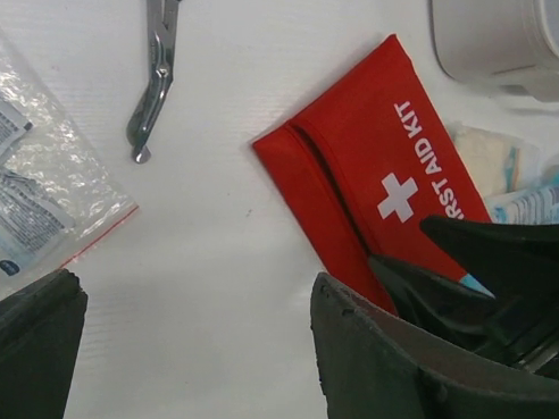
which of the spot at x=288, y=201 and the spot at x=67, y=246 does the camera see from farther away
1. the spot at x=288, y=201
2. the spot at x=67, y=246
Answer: 1
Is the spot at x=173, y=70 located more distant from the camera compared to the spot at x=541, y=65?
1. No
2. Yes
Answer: 1
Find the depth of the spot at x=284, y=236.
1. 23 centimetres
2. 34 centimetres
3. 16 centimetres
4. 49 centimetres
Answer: 2
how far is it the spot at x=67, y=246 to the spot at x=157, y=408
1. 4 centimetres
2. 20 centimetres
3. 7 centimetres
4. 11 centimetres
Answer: 4
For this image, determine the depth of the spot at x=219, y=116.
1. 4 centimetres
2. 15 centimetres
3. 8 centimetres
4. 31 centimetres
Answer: 4
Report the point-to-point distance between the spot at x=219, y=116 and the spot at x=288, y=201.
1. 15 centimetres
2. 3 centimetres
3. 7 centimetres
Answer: 3
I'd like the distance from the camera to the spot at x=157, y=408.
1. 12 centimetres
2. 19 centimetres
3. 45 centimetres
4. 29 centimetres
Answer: 4
